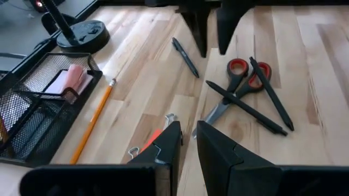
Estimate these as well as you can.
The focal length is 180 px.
Input: Fingertips: closer than 20 centimetres to the orange pencil at <92, 122>? Reply YES or NO.
Output: NO
